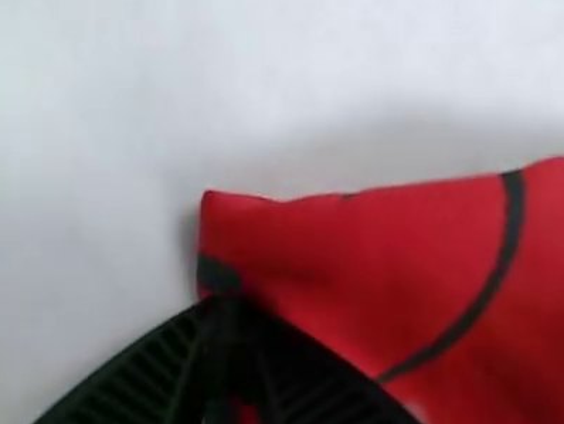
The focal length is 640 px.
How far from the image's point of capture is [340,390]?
0.333 feet

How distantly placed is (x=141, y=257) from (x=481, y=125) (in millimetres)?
72

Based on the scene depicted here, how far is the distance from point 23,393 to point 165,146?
5.7 centimetres

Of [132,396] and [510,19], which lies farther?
[510,19]

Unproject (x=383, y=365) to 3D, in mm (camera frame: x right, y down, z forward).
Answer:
(20, 30, 126)

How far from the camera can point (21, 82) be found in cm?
11.8

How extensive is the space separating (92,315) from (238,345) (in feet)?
0.10

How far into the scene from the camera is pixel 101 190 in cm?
12.2

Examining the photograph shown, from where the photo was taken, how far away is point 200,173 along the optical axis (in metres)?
0.12

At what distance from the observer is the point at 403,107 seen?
126 millimetres

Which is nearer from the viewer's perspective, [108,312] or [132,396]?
[132,396]

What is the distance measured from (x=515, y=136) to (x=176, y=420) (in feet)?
0.28

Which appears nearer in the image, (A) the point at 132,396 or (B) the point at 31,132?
(A) the point at 132,396

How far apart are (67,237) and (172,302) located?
0.02 m

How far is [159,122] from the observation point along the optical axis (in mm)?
122

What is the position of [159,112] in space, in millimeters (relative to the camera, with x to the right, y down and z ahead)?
(-23, -19, 121)

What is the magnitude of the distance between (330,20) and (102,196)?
2.16 inches

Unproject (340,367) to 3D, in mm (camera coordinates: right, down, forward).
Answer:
(10, 26, 107)

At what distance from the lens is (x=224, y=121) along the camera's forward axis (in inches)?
4.84

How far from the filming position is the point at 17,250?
0.12 meters

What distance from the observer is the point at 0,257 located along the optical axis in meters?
0.12
